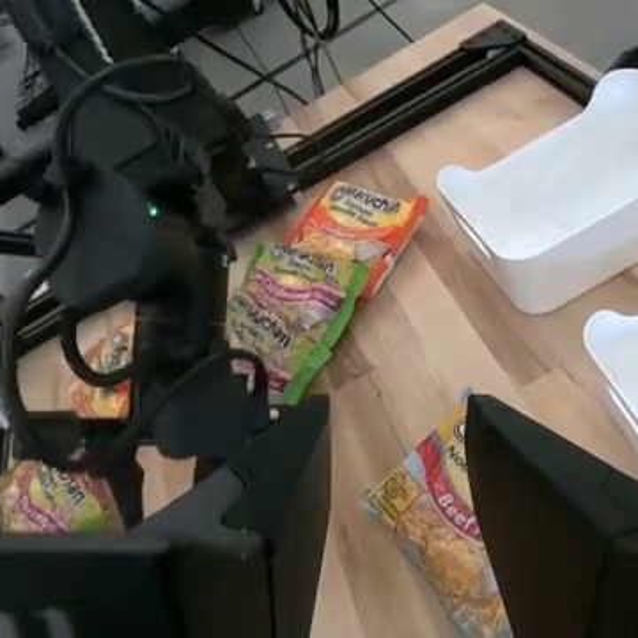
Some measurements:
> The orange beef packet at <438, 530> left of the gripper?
Nope
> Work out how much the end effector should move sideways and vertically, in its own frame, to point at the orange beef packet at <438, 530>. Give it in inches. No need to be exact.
Right: 2 inches; down: 8 inches
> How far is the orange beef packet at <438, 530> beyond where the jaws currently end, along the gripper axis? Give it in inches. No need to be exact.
Roughly 8 inches
